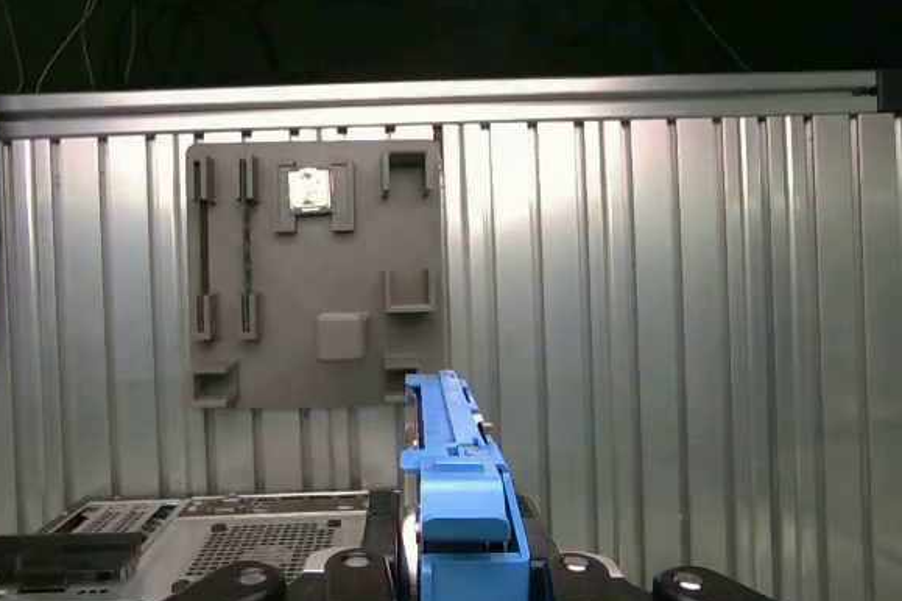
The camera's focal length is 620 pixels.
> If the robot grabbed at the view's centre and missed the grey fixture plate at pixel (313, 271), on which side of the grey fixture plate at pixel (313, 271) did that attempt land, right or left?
Right
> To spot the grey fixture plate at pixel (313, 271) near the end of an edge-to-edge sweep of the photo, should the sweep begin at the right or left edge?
Right
